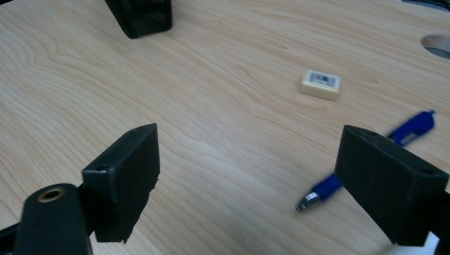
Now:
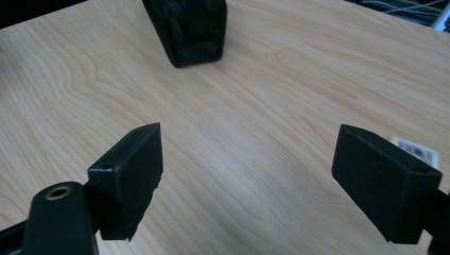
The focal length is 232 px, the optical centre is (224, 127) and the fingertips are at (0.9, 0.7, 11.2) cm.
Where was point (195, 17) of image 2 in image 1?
out of view
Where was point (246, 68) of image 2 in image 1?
[193, 33]
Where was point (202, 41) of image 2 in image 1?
[150, 12]
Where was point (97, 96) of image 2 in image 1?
[58, 66]
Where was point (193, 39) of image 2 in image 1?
[141, 9]
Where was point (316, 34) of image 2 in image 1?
[257, 2]
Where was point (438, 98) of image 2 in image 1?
[352, 42]
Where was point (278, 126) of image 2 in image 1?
[217, 74]
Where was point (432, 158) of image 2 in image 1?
[335, 82]
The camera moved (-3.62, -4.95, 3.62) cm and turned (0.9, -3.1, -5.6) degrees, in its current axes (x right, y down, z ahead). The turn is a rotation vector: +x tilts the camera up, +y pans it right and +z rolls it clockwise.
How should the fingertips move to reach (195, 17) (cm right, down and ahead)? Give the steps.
Same point in image 1: out of view, so can't triangulate
Depth ≈ 20.9 cm
Right of the camera = (x - centre x) * depth / focal length = (195 - 224) * 20.9 / 232 = -2.6 cm
Down from the camera = (y - centre y) * depth / focal length = (17 - 127) * 20.9 / 232 = -9.9 cm
Offset = (right, down, depth) - fingertips = (-2.6, -9.9, 20.9) - (0.9, 0.7, 11.2) = (-3.5, -10.6, 9.7) cm
Would the fingertips close on that exact spot? no
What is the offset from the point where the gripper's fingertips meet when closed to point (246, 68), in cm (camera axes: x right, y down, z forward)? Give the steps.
Same point in image 1: (193, 33)
Lens distortion: small
With the camera's turn undone = (193, 33) rotated by (-0.9, 3.1, 5.6) degrees = (215, 36)
Shift in y = 36 - 68 = -32 px
Pixels from centre = 36 - 127 = -91 px
Depth = (focal length * move down - pixels from centre * move ahead) / shift = (232 * (-4.95) - (-91) * 3.62) / (-32) = (-1148.4 - (-329.42)) / (-32) = -818.98 / (-32) = 25.6 cm
Right of the camera = (x - centre x) * depth / focal length = (246 - 224) * 25.6 / 232 = 2.4 cm
Down from the camera = (y - centre y) * depth / focal length = (68 - 127) * 25.6 / 232 = -6.5 cm
Offset = (right, down, depth) - fingertips = (2.4, -6.5, 25.6) - (0.9, 0.7, 11.2) = (1.5, -7.2, 14.4) cm
Would the fingertips close on that exact spot? no
